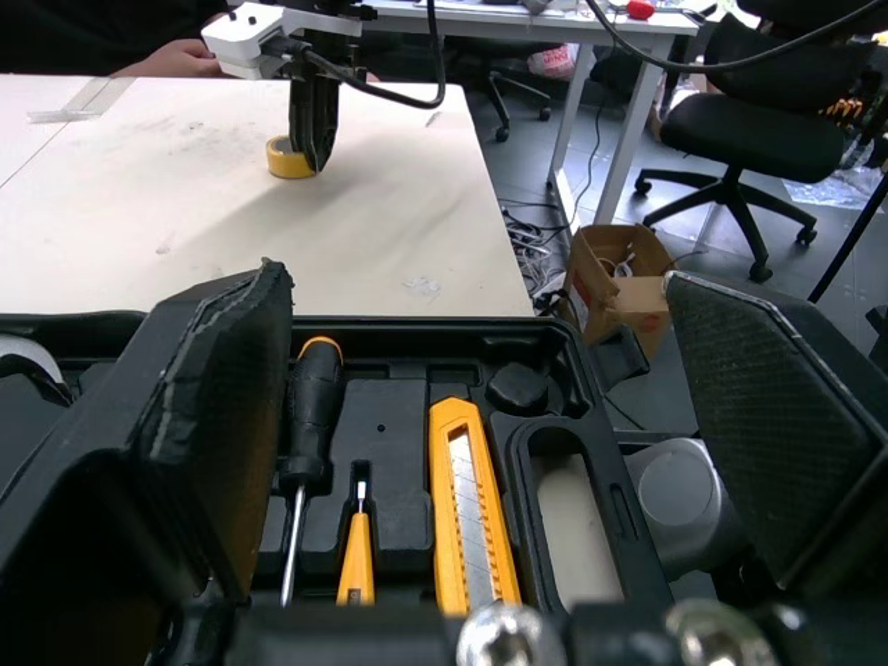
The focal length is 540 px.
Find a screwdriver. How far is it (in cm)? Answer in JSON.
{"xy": [315, 387], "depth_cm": 24.8}
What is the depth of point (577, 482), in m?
0.24
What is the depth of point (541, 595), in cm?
18.9
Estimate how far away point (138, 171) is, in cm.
46.8
